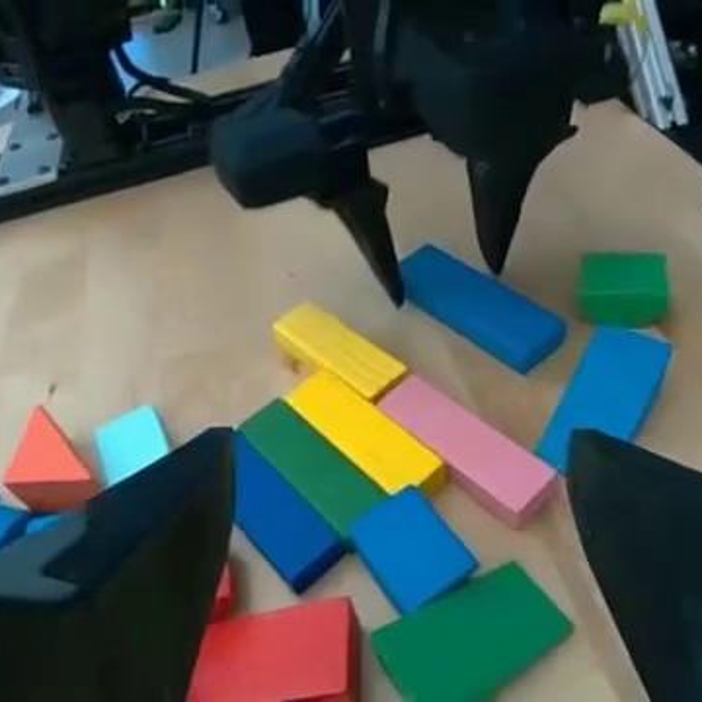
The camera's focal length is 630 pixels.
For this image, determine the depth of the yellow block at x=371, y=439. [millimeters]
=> 252 mm
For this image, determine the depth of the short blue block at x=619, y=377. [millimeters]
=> 247 mm
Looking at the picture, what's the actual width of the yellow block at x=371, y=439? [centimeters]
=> 2.4 cm
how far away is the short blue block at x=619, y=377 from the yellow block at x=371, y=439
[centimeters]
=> 10.0 cm
